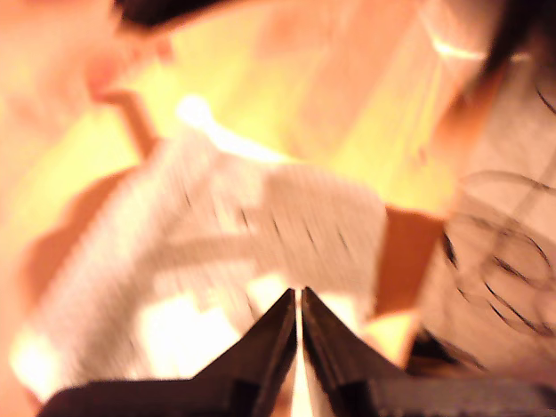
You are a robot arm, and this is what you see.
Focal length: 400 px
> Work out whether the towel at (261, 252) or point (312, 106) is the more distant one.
The farther one is point (312, 106).
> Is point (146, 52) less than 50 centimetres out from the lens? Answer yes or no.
yes
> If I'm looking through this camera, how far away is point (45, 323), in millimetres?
It's roughly 209 millimetres from the lens.
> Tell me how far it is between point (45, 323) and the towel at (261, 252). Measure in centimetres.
Approximately 11.9 centimetres.
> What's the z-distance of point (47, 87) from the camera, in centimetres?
It's about 27.2 centimetres away.
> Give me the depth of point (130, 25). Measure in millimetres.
I'd estimate 306 millimetres.
